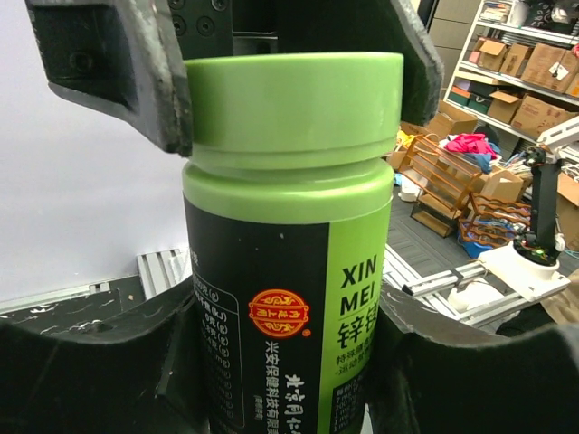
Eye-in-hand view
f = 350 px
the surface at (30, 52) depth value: 47cm
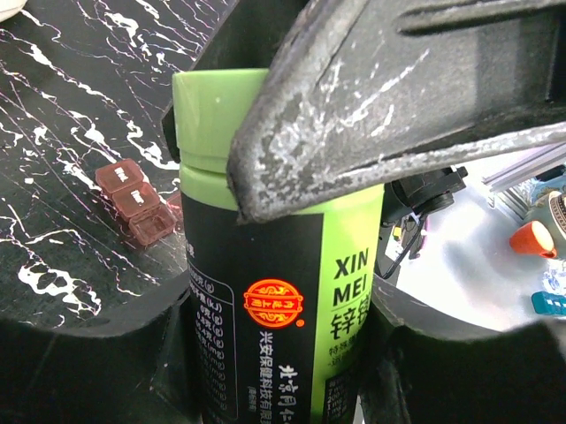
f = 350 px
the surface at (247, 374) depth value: 8cm
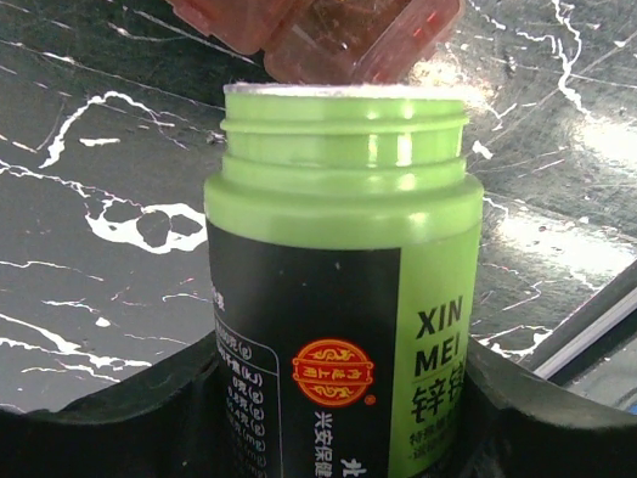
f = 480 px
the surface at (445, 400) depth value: 9cm
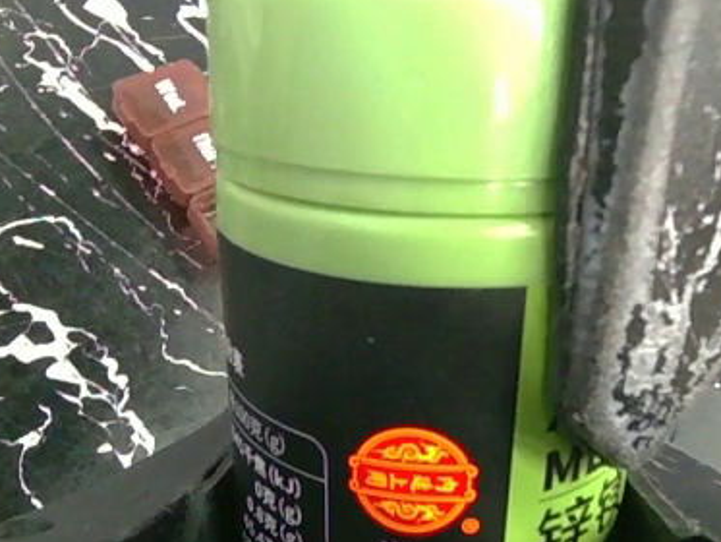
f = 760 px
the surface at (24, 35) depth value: 34cm
